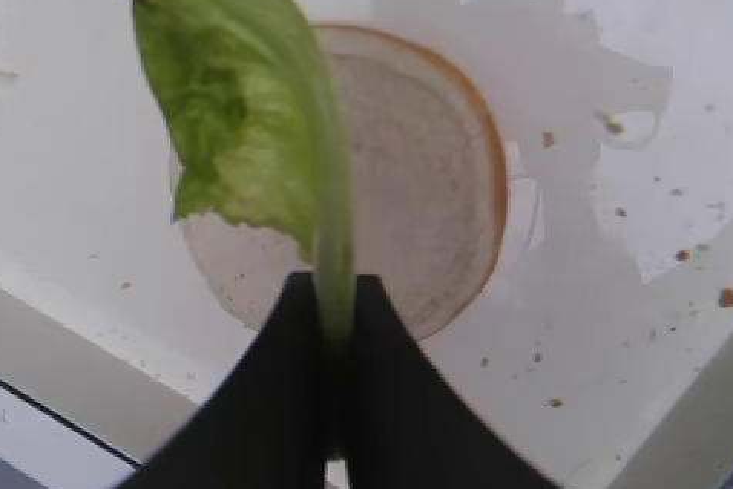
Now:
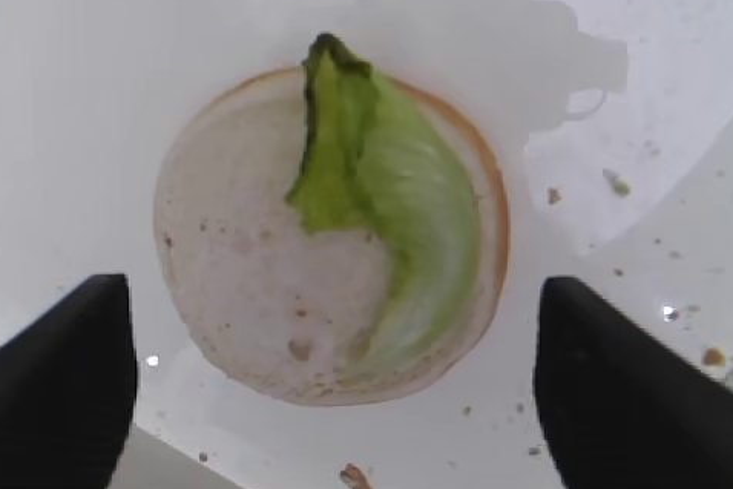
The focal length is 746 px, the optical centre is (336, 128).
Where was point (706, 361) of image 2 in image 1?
[722, 301]
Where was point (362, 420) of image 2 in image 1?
hidden
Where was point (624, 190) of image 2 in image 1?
[619, 129]
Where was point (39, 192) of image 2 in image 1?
[69, 162]
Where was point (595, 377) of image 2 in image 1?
on the gripper
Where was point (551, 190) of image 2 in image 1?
[546, 134]
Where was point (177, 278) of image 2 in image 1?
[193, 234]
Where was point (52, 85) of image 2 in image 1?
[77, 59]
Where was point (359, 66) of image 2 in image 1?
moved
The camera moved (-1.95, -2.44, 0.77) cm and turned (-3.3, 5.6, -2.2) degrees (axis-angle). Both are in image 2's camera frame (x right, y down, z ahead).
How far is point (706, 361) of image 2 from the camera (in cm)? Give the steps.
Same point in image 1: (722, 301)
Lens distortion: small
Without the rotation = (722, 301) rotated by (3.3, -5.6, 2.2) degrees = (624, 262)
Shift in y = 262 - 361 = -99 px
Pixels from centre = 262 - 128 = 134 px
Depth = (focal length * move down - pixels from centre * move ahead) / shift = (746 * (-2.44) - 134 * 0.77) / (-99) = (-1820.24 - 103.18) / (-99) = -1923.42 / (-99) = 19.4 cm
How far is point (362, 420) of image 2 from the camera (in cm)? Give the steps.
Same point in image 1: hidden, so can't triangulate
Estimated depth ~ 22.4 cm
